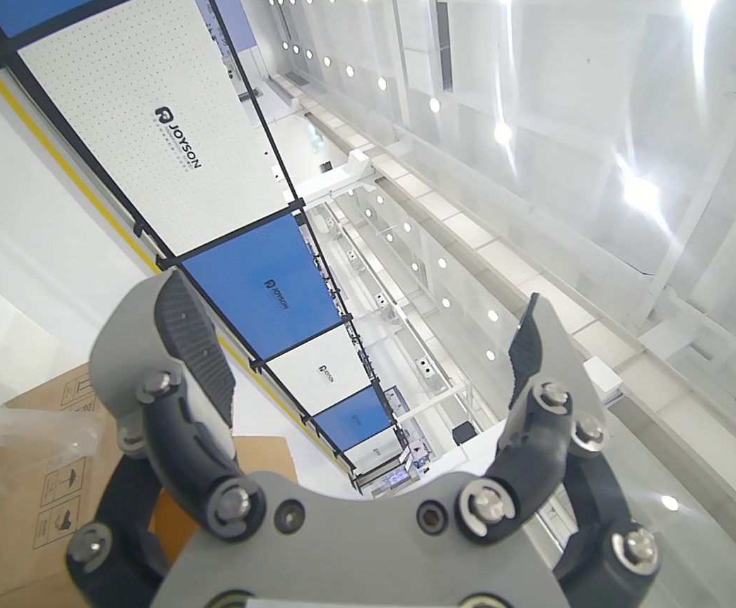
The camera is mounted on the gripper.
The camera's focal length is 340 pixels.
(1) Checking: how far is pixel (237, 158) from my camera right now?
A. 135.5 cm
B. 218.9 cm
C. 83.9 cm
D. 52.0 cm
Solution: B. 218.9 cm
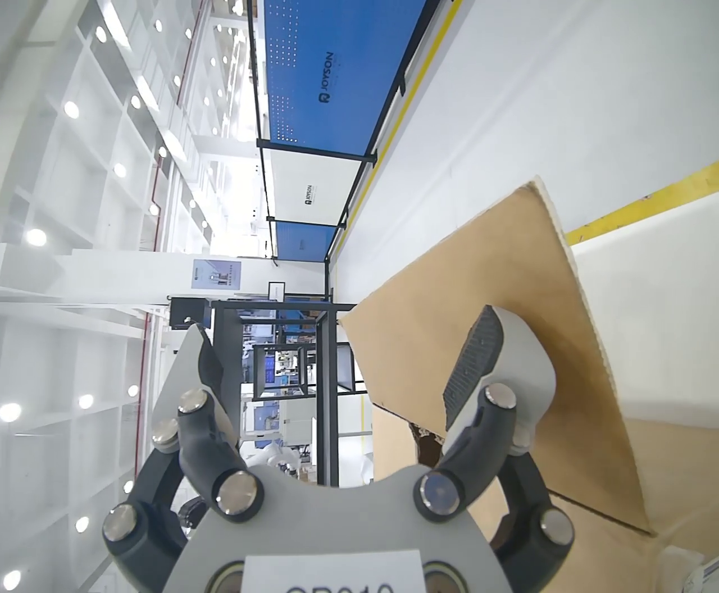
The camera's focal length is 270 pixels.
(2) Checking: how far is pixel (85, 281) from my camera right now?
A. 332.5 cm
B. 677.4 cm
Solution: A. 332.5 cm
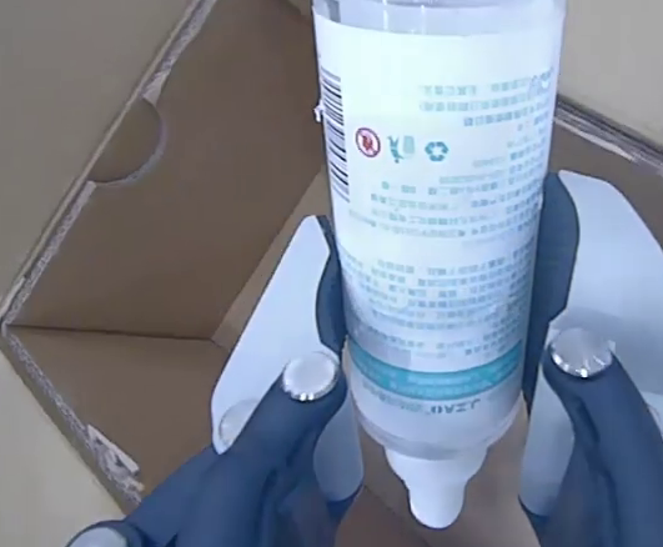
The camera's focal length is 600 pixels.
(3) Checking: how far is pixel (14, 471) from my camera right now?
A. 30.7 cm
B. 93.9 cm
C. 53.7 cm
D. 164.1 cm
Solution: A. 30.7 cm
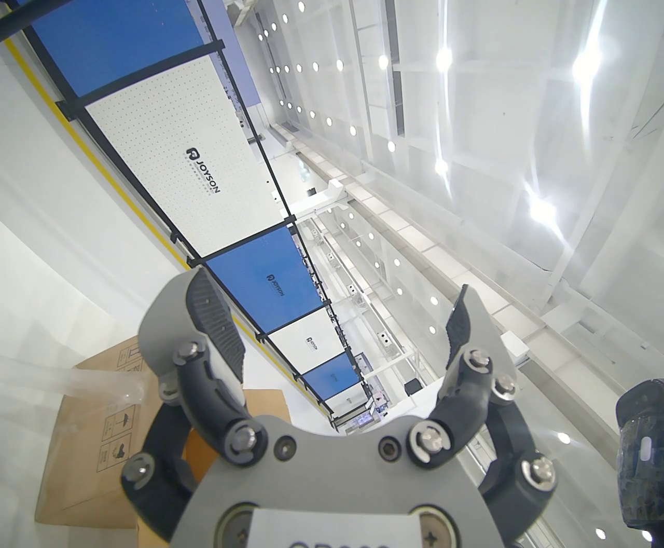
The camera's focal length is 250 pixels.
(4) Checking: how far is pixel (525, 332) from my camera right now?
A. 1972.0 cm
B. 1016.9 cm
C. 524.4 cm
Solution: C. 524.4 cm
